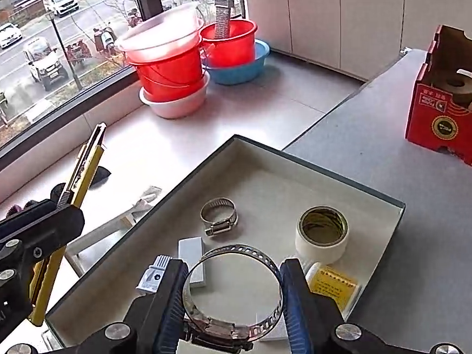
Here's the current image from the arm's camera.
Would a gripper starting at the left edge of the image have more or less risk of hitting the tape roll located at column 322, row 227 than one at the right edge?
Less
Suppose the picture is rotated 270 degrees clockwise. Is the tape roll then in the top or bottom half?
Top
